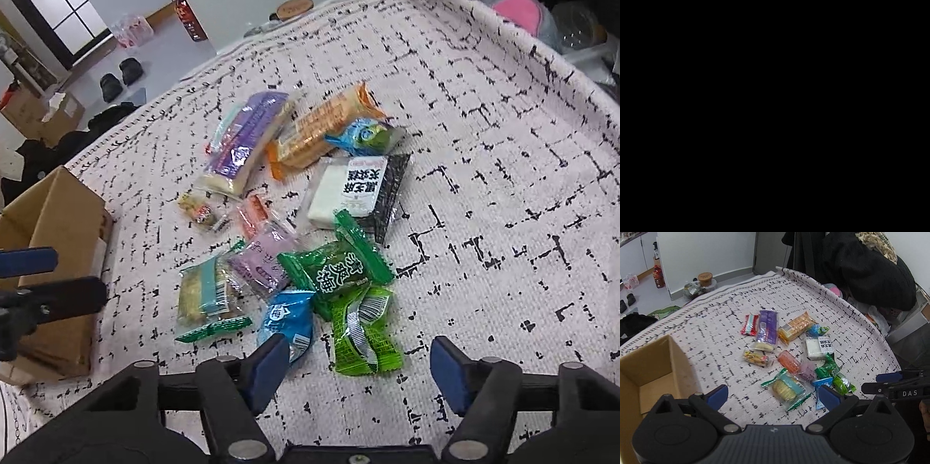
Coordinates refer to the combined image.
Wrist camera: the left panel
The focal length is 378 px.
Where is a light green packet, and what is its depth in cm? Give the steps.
Location: (364, 332)
Edges: (359, 288), (369, 374)
Size in the image = √((369 − 359)² + (374 − 288)²) = 87 px
True size ≈ 5.2 cm
Depth = focal length × true size ÷ size in the image = 378 × 5.2 ÷ 87 = 22.6 cm
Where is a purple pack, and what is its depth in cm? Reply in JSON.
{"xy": [248, 140], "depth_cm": 31.1}
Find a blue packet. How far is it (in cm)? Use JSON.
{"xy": [284, 316], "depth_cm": 22.0}
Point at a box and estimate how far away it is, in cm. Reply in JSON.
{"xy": [66, 242], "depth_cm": 28.5}
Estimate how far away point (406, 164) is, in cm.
26.6
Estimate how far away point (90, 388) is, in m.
0.267
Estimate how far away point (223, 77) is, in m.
0.423
